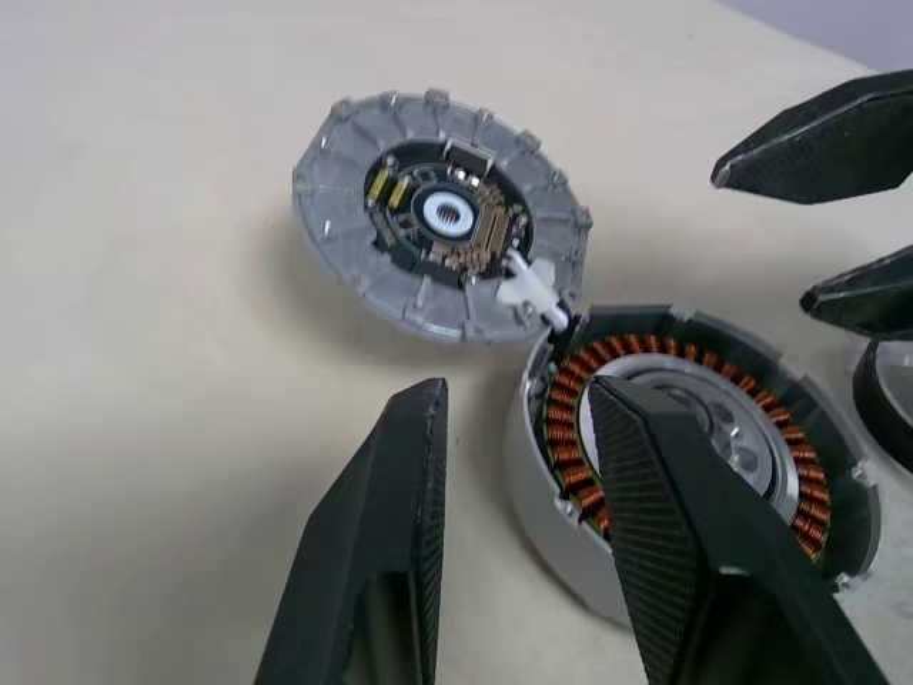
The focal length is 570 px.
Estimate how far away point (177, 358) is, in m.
0.16
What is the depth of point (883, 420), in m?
0.19
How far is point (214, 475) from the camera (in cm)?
14.0
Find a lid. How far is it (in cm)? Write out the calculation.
Position in the image: (430, 203)
Endpoints: (309, 148), (580, 288)
Size in the image = √((580 - 309)² + (288 - 148)²) = 305 px
Real size ≈ 8.7 cm
Depth = focal length × real size / size in the image = 570 × 8.7 / 305 = 16.3 cm
